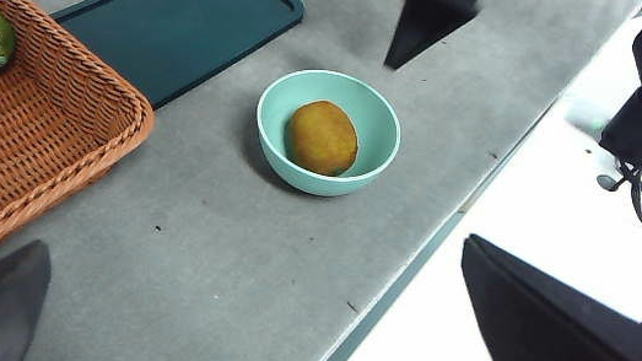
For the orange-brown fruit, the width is 0.06 meters.
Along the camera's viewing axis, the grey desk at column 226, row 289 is 0.41 meters out.
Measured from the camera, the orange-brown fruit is 0.47 meters away.
